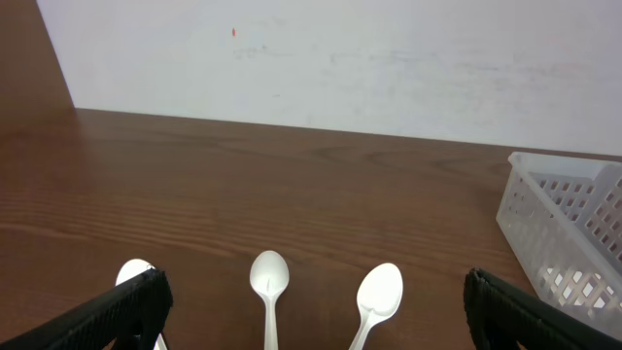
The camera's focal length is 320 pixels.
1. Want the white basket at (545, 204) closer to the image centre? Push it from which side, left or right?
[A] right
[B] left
A
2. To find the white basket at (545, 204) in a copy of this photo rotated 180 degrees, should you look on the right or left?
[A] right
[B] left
B
